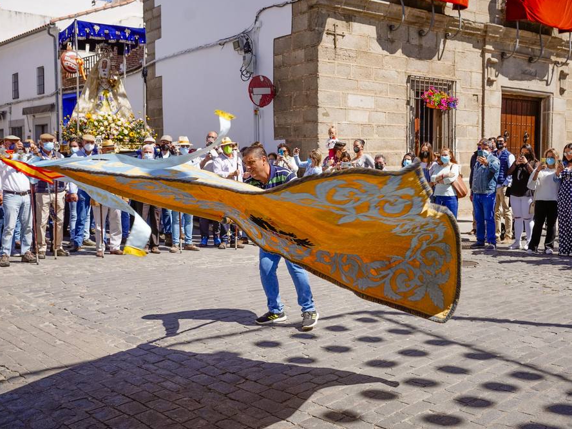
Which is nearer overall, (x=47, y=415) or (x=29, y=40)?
(x=47, y=415)

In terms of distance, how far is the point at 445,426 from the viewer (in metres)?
3.73

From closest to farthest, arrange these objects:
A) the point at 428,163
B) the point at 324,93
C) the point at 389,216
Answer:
1. the point at 389,216
2. the point at 428,163
3. the point at 324,93

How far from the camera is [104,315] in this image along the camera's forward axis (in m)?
6.52

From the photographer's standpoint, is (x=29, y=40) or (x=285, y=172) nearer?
(x=285, y=172)

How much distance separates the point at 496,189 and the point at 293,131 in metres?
4.68

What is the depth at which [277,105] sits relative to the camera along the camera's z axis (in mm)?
14160

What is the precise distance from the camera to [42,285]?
26.5ft

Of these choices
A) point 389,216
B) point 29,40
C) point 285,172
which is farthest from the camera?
point 29,40

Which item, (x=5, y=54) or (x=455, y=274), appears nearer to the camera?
(x=455, y=274)

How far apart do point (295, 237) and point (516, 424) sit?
1794 mm

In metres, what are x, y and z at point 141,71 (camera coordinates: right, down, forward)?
(-4.53, -4.53, 19.66)

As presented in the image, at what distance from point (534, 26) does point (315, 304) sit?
42.8 ft

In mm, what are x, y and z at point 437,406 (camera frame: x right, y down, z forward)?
(1004, 1277, 4021)

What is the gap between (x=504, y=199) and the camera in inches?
463

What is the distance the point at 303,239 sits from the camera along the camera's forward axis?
3860mm

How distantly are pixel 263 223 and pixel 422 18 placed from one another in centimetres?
1175

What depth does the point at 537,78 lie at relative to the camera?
1659 centimetres

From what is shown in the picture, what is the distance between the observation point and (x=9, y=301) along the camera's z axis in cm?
721

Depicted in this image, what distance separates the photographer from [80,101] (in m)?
14.7

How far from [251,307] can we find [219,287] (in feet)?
3.96

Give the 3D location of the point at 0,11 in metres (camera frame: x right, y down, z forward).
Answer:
(-15.18, -10.86, 33.82)

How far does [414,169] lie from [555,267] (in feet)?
23.4
